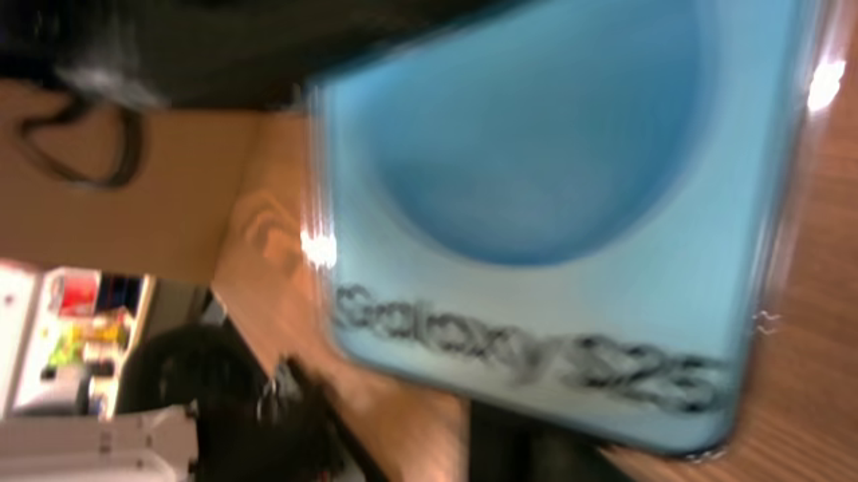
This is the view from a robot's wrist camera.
### What's the distance from the claw tips to the phone near (553,165)?
[A] 5.9 centimetres
[B] 8.8 centimetres
[A] 5.9 centimetres

